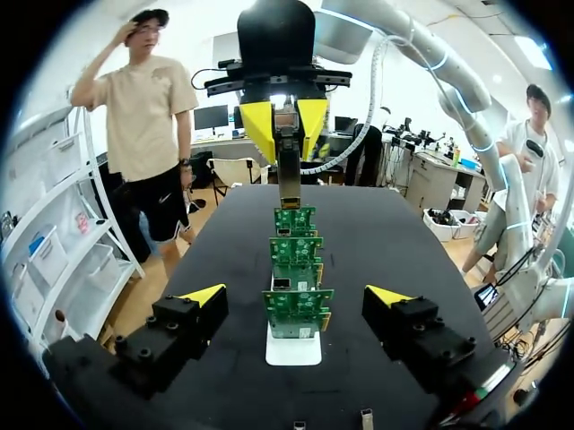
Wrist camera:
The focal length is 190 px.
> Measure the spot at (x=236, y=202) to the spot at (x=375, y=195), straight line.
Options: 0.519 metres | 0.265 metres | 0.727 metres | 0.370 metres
0.519 metres
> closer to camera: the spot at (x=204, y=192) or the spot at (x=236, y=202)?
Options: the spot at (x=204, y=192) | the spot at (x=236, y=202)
the spot at (x=236, y=202)
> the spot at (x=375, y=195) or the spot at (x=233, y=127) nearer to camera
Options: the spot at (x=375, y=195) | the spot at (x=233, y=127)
the spot at (x=375, y=195)
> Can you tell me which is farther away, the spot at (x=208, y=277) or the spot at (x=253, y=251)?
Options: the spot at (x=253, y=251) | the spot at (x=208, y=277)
the spot at (x=253, y=251)
